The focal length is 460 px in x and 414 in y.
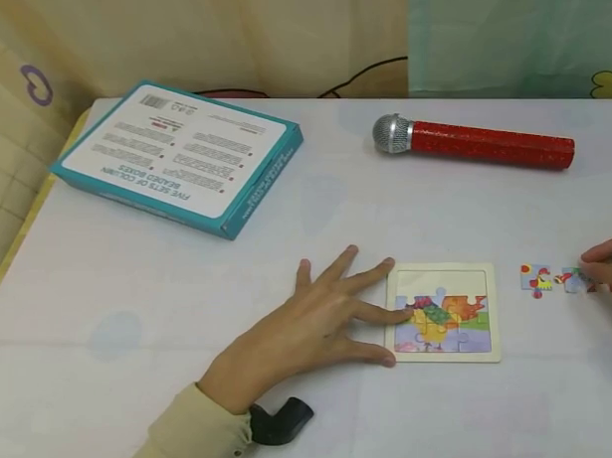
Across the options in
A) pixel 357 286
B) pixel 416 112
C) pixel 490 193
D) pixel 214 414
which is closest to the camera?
pixel 214 414

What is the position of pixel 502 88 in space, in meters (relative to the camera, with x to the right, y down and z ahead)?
(0.274, -0.221, 0.606)

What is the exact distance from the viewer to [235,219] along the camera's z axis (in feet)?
1.722

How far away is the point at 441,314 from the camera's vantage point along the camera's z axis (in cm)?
43.9

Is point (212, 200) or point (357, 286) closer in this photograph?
point (357, 286)

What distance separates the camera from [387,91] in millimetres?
626

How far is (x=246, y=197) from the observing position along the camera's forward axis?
0.529 meters

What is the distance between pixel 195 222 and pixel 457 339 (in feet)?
0.996

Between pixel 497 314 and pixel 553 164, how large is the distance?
0.680 feet

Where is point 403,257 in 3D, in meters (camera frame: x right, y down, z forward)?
(0.102, 0.034, 0.480)

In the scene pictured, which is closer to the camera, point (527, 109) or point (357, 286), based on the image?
point (357, 286)

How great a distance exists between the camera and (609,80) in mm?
552

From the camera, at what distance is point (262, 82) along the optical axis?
0.682m

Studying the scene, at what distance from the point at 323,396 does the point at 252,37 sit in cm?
47.9

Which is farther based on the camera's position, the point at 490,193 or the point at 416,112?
the point at 416,112

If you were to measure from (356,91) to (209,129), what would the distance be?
0.705 ft

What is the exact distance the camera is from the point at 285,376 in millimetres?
383

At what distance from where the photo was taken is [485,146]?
0.507 metres

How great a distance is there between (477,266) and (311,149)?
256mm

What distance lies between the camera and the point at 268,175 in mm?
545

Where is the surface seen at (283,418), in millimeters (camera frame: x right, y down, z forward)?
(-16, 175, 406)

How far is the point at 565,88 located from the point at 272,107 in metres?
0.413

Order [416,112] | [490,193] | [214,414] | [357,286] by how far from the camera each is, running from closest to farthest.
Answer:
[214,414], [357,286], [490,193], [416,112]
